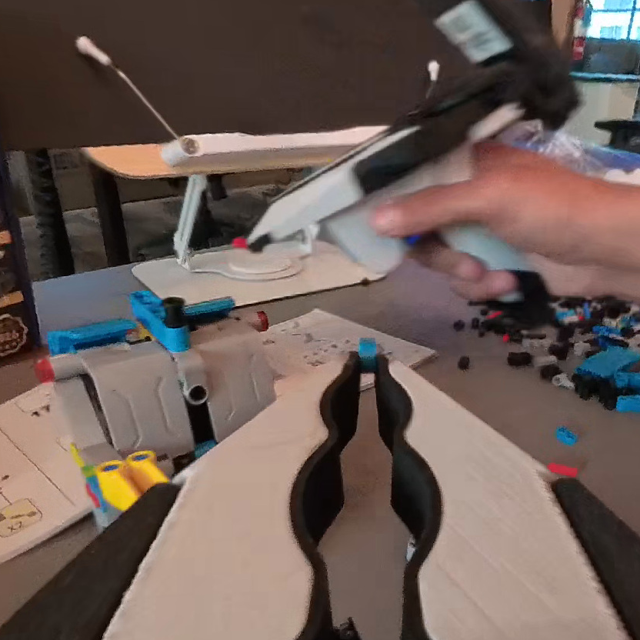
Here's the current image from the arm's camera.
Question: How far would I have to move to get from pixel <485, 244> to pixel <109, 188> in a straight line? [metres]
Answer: The actual distance between pixel <485, 244> and pixel <109, 188> is close to 1.939 metres.

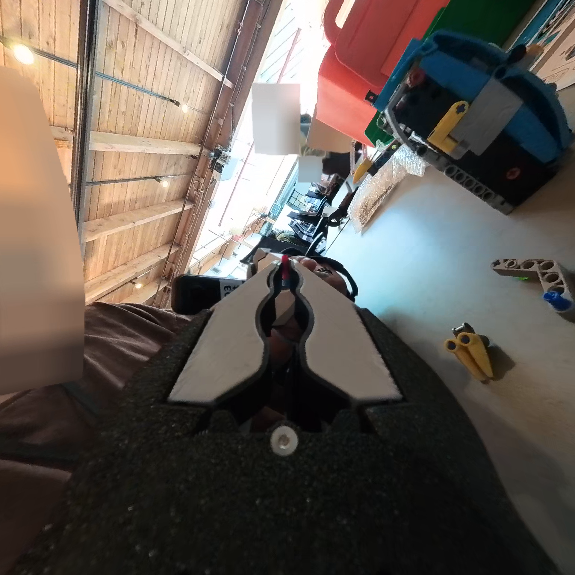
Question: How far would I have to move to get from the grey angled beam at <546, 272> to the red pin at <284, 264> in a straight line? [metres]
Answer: The actual distance between the grey angled beam at <546, 272> and the red pin at <284, 264> is close to 0.129 metres.

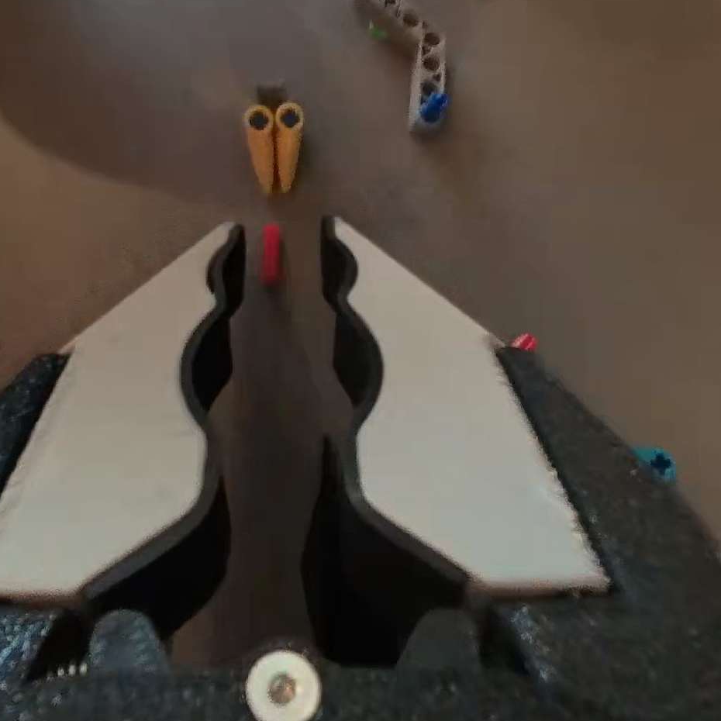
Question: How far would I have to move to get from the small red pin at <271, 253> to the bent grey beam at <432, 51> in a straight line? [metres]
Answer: The actual distance between the small red pin at <271, 253> and the bent grey beam at <432, 51> is close to 0.074 metres.

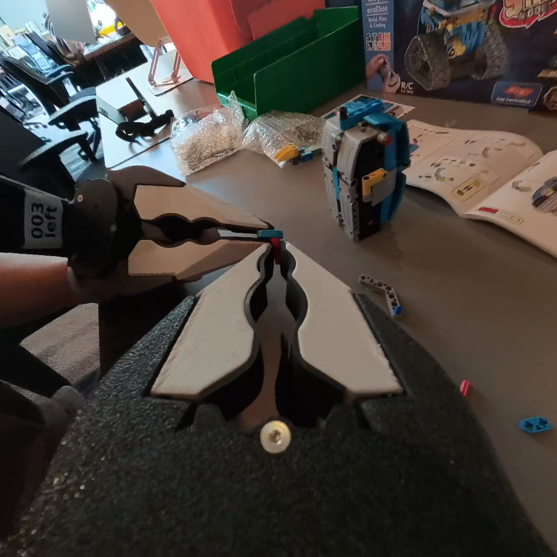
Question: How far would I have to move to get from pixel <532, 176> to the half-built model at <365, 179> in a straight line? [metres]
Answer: The actual distance between pixel <532, 176> and the half-built model at <365, 179> is close to 0.184 metres.

